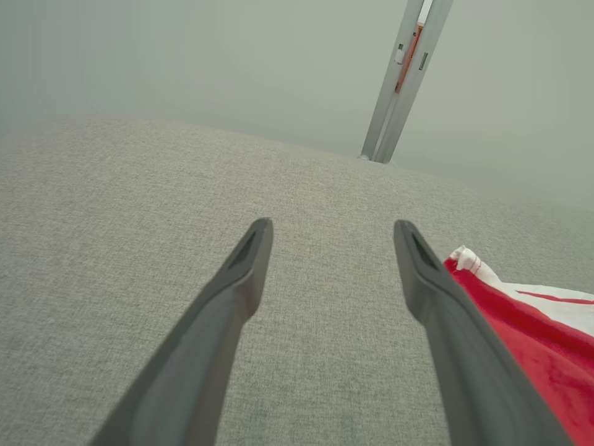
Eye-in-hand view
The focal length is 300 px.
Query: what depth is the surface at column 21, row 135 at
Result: 35.3 centimeters
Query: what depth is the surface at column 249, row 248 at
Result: 9.0 centimeters
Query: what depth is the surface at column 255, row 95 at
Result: 69.2 centimeters
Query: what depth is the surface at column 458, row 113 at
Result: 65.6 centimeters
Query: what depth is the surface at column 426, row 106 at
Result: 65.8 centimeters
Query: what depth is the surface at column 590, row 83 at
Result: 58.6 centimeters
